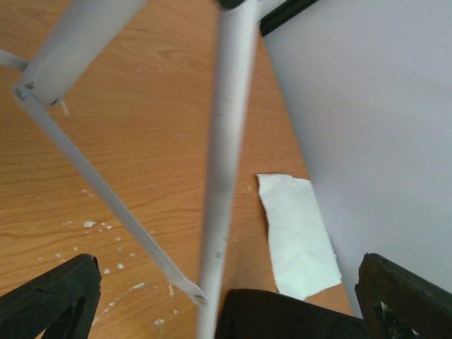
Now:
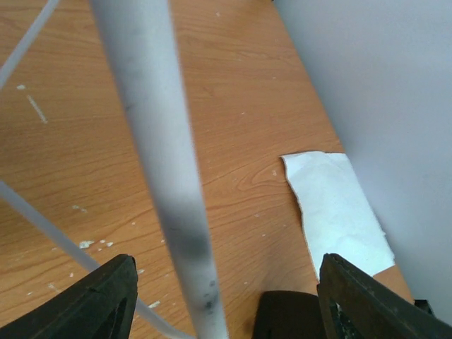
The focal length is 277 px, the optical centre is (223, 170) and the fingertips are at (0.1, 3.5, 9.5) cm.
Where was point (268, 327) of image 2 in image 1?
[232, 319]
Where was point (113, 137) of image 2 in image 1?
[120, 135]
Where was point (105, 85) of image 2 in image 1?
[118, 90]
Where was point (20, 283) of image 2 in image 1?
[34, 248]
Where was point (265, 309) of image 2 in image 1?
[231, 304]
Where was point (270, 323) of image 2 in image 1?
[234, 315]
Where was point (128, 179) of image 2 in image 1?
[130, 173]
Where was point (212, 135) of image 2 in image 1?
[201, 147]
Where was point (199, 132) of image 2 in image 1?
[191, 143]
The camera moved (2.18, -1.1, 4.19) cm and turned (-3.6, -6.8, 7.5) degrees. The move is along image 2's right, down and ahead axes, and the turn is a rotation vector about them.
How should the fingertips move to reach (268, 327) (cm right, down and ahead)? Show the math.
Same point in image 1: (232, 319)
Lens distortion: small
Without the rotation = (232, 319) rotated by (3.6, 6.8, -7.5) degrees = (282, 295)
Parallax in y = 295 − 327 = -32 px
Pixels from centre = 295 − 170 = 125 px
Depth = (focal length × move down − pixels from centre × move ahead) ÷ parallax = (277 × (-1.1) − 125 × 4.19) ÷ (-32) = (-304.7 − 523.75) ÷ (-32) = -828.45 ÷ (-32) = 25.9 cm
Right of the camera = (x − centre x) × depth ÷ focal length = (268 − 223) × 25.9 ÷ 277 = 4.2 cm
Down from the camera = (y − centre y) × depth ÷ focal length = (327 − 170) × 25.9 ÷ 277 = 14.7 cm
Offset = (right, down, depth) − fingertips = (4.2, 14.7, 25.9) − (0.1, 3.5, 9.5) = (4.1, 11.2, 16.4) cm
Would closing now pinch that exact spot? no
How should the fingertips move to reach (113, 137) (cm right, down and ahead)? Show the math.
Same point in image 1: (120, 135)
Lens distortion: small
Without the rotation = (120, 135) rotated by (3.6, 6.8, -7.5) degrees = (151, 130)
Parallax in x = 151 − 113 = 38 px
Pixels from centre = 151 − 223 = -72 px
Depth = (focal length × move right − pixels from centre × move ahead) ÷ parallax = (277 × 2.18 − (-72) × 4.19) ÷ 38 = (603.86 − (-301.68)) ÷ 38 = 905.54 ÷ 38 = 23.8 cm
Right of the camera = (x − centre x) × depth ÷ focal length = (113 − 223) × 23.8 ÷ 277 = -9.5 cm
Down from the camera = (y − centre y) × depth ÷ focal length = (137 − 170) × 23.8 ÷ 277 = -2.8 cm
Offset = (right, down, depth) − fingertips = (-9.5, -2.8, 23.8) − (0.1, 3.5, 9.5) = (-9.6, -6.3, 14.3) cm
Would closing now pinch that exact spot? no
